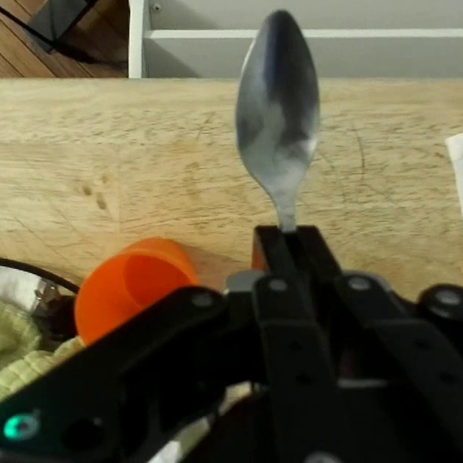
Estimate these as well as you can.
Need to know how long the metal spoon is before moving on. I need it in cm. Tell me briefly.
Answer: Probably 6.2 cm.
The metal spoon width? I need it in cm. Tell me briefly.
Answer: 2.4 cm or so.
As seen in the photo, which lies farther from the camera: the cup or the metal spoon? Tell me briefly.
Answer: The cup, it's more distant.
